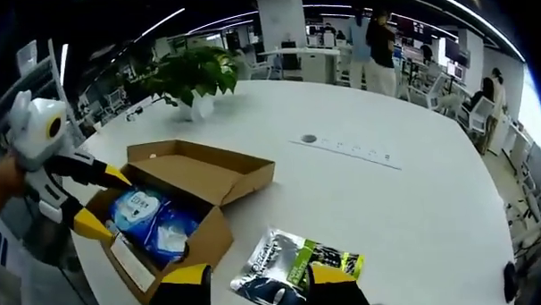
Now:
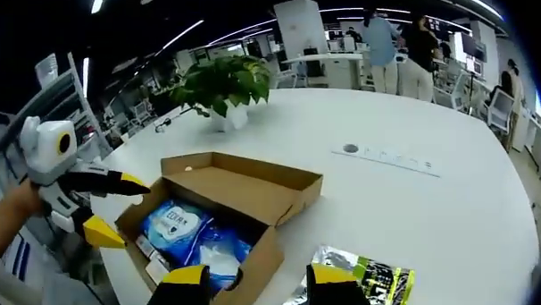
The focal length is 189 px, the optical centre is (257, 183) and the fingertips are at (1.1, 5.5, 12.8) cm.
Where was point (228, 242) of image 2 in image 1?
[182, 223]
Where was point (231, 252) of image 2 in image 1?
[183, 231]
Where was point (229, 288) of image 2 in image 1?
[177, 262]
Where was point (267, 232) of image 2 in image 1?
[212, 212]
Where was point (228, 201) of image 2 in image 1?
[183, 185]
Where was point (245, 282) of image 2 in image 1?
[192, 257]
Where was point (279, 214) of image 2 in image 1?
[223, 194]
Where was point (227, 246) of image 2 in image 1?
[181, 226]
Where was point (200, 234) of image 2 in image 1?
[158, 216]
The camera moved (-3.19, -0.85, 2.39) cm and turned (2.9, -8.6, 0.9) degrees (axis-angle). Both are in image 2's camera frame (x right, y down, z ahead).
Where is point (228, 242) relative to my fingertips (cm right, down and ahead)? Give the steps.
Match in image 1: (182, 223)
Lens distortion: too large to triangulate
Depth by eye ≈ 25.8 cm
Right of the camera ≈ -4.0 cm
Down from the camera ≈ 8.4 cm
From the fingertips = (right, down, depth) - fingertips = (-4.0, 8.4, 25.8) - (1.1, 5.5, 12.8) = (-5.1, 2.9, 13.0) cm
Between the fingers? no
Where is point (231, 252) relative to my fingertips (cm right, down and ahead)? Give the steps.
Match in image 1: (183, 231)
Lens distortion: too large to triangulate
Depth by eye ≈ 24.4 cm
Right of the camera ≈ -3.5 cm
Down from the camera ≈ 9.4 cm
From the fingertips = (right, down, depth) - fingertips = (-3.5, 9.4, 24.4) - (1.1, 5.5, 12.8) = (-4.6, 3.9, 11.6) cm
Between the fingers? no
